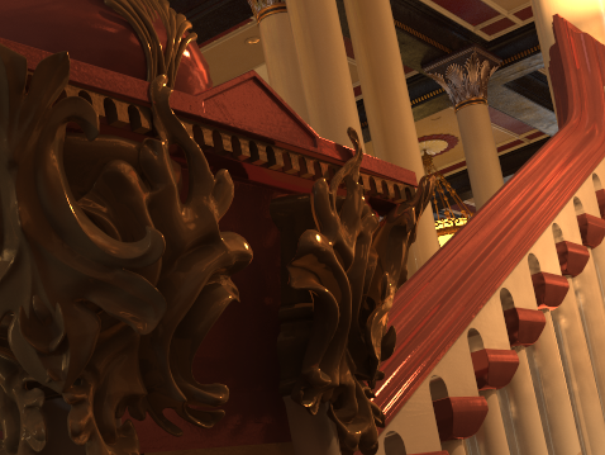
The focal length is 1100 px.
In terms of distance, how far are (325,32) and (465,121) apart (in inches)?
171

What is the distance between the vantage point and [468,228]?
167 cm

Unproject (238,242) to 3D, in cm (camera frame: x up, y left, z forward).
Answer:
(-1, 4, 79)

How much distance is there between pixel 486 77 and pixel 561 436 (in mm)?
10788

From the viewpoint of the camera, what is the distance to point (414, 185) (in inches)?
40.8

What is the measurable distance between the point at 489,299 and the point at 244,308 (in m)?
0.73

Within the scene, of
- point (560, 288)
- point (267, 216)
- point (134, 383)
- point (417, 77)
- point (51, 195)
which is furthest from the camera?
point (417, 77)

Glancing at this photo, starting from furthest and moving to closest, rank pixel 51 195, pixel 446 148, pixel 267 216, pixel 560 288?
pixel 446 148 → pixel 560 288 → pixel 267 216 → pixel 51 195

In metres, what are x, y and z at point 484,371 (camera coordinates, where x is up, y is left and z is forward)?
(-0.20, -0.25, 1.48)

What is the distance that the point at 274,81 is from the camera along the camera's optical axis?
918 centimetres

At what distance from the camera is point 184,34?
3.13 ft

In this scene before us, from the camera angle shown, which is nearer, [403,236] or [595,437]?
[403,236]

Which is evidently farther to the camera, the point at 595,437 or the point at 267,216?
the point at 595,437

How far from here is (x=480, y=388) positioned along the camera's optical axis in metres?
1.50

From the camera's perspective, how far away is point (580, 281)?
1980 mm

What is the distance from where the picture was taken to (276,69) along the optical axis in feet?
30.1

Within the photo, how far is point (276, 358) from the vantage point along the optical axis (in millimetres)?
924

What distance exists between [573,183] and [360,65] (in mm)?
6857

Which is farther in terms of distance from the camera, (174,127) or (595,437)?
(595,437)

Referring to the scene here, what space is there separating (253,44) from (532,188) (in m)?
10.1

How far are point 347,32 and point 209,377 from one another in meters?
10.5

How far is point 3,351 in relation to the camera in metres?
0.71

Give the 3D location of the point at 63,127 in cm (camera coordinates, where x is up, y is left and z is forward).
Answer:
(6, 14, 70)
